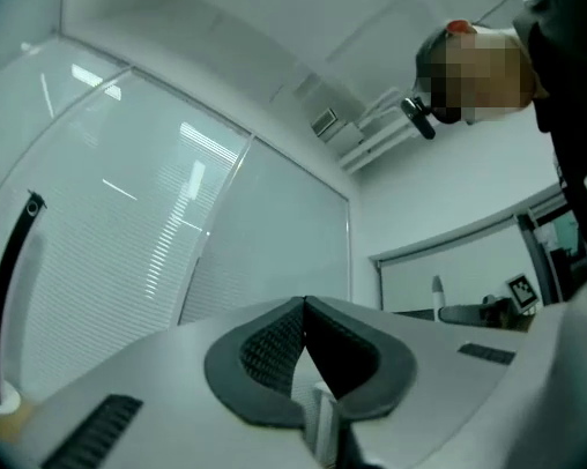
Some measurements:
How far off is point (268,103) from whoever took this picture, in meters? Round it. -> 1.40 m
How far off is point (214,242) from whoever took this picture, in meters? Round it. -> 0.85 m
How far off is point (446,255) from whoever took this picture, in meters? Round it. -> 1.10 m
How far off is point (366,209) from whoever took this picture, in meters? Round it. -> 1.79 m
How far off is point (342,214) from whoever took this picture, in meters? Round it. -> 1.60 m
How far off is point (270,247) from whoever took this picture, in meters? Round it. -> 1.04 m
